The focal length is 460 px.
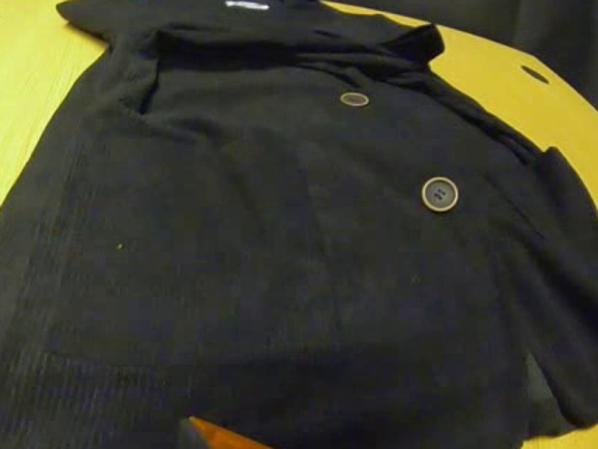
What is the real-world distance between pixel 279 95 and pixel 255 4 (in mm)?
265

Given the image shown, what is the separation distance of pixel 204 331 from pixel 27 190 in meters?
0.115

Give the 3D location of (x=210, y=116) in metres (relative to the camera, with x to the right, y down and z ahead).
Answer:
(-0.049, -0.073, 0.259)

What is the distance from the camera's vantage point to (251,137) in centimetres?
24.9

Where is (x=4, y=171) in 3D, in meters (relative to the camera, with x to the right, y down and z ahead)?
(-0.148, -0.034, 0.192)

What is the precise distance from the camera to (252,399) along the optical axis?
0.479 ft

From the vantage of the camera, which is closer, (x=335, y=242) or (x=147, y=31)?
(x=335, y=242)

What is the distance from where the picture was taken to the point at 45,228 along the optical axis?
0.167m

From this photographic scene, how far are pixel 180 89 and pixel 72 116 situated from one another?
7.9cm

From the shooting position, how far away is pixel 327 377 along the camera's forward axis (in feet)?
0.517

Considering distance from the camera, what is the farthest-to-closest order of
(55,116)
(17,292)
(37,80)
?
(37,80), (55,116), (17,292)

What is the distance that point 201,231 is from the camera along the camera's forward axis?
0.189 meters

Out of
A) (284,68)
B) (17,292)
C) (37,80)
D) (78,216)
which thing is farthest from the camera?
(284,68)

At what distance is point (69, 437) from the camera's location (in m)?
0.114

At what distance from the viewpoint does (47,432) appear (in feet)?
0.366

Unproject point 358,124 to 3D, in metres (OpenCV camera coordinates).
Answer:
(0.044, -0.071, 0.290)

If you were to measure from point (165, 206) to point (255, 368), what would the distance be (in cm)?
9.2

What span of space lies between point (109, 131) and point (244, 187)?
83 millimetres

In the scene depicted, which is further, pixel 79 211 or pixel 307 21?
pixel 307 21

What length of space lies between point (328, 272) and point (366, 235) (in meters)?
0.034

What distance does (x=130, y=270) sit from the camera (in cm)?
16.5

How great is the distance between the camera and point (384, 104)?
0.324 m
